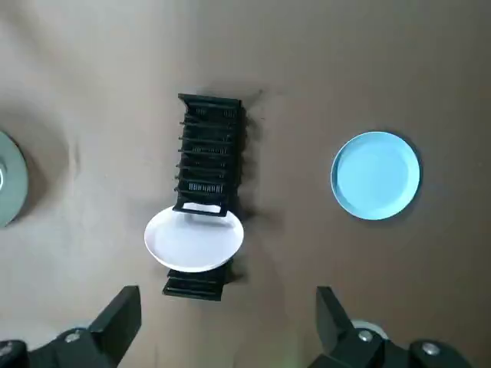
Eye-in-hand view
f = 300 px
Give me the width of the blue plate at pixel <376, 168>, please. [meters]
0.185 m wide.
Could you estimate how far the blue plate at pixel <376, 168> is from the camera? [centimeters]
The blue plate at pixel <376, 168> sits about 62.8 cm away.
